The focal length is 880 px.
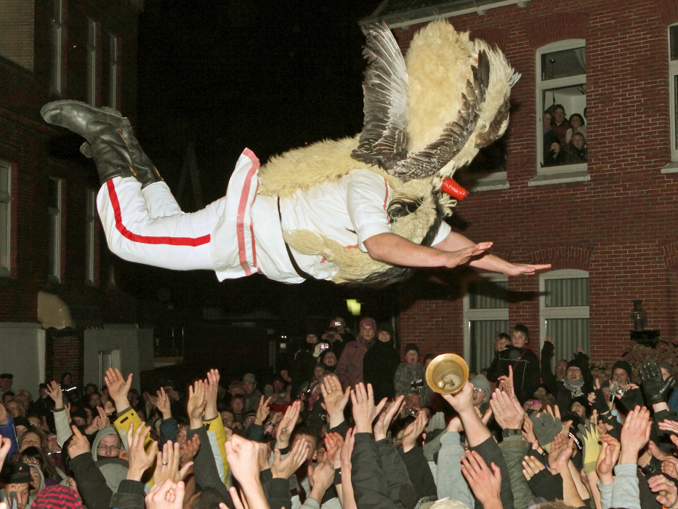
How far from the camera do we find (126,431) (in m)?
4.88

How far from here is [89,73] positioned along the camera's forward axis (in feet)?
52.5

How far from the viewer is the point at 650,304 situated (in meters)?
10.7

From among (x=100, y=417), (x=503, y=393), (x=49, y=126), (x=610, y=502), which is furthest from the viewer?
(x=49, y=126)

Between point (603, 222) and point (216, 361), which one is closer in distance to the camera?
point (603, 222)

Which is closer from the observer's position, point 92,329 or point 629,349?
point 629,349

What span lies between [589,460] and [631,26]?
321 inches

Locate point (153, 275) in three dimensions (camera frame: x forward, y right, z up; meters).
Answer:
(20.34, -4.19, -0.49)

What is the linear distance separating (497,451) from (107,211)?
2368 millimetres

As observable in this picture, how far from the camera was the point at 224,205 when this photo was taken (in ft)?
14.9

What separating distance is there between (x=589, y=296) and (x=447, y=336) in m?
2.17

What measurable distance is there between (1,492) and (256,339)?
62.4ft

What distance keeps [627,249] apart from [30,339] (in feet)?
29.5

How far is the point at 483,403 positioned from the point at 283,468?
308 centimetres

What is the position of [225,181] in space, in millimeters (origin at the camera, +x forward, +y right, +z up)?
(21467, -2718, 1758)

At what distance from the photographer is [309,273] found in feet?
14.9

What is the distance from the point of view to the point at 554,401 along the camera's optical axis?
336 inches

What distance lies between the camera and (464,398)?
3.70 m

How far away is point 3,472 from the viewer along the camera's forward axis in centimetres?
483

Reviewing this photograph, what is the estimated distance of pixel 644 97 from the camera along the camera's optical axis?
1092cm

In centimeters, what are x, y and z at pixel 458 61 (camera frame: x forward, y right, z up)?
(414, 57, 91)

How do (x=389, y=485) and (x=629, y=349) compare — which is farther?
(x=629, y=349)

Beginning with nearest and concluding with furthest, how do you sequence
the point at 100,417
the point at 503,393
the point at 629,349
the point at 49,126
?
1. the point at 503,393
2. the point at 100,417
3. the point at 629,349
4. the point at 49,126
